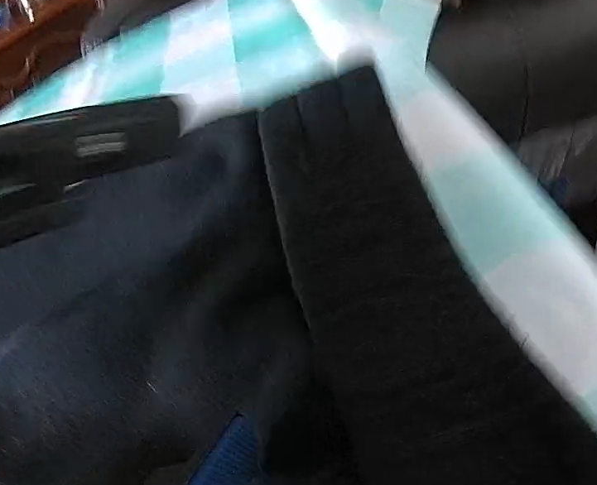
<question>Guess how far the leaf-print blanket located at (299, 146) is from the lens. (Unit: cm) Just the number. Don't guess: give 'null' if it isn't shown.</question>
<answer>null</answer>
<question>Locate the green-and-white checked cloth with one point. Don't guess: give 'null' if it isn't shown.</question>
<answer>(555, 266)</answer>
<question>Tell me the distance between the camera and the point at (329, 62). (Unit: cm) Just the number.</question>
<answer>31.6</answer>
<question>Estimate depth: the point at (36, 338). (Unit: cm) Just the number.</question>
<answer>19.2</answer>
